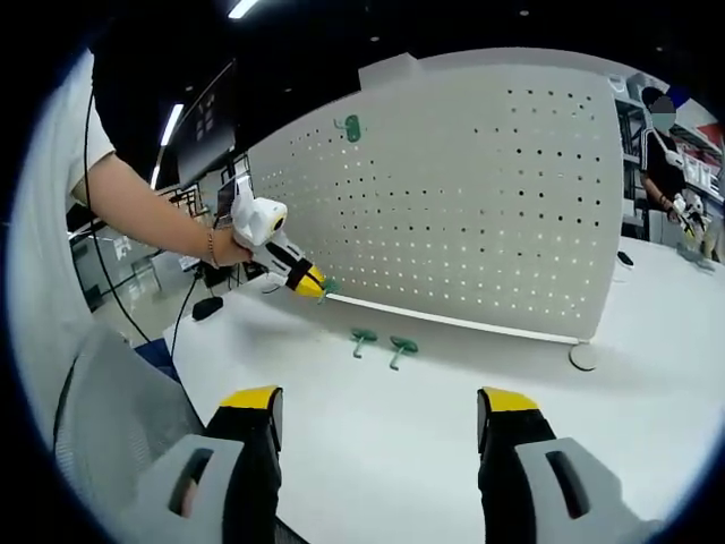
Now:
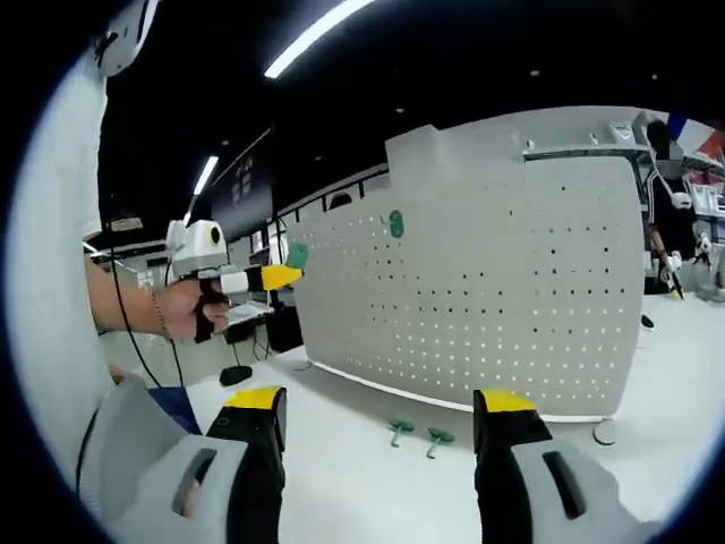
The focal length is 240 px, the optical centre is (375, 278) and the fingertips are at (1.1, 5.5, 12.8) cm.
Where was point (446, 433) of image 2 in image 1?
[410, 342]
